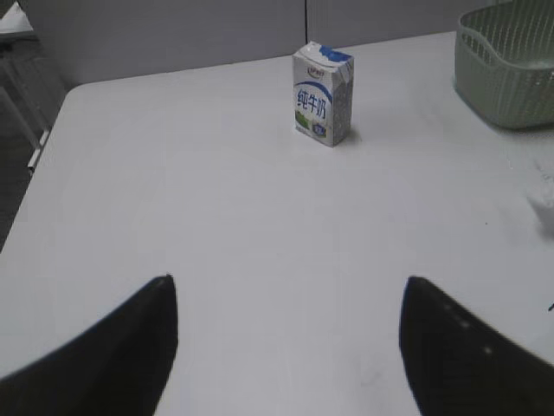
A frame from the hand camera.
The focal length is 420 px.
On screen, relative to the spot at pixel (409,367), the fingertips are higher.
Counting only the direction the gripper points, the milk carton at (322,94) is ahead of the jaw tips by 38.7 centimetres.
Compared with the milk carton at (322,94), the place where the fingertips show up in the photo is lower.
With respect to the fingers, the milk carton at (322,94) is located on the right.
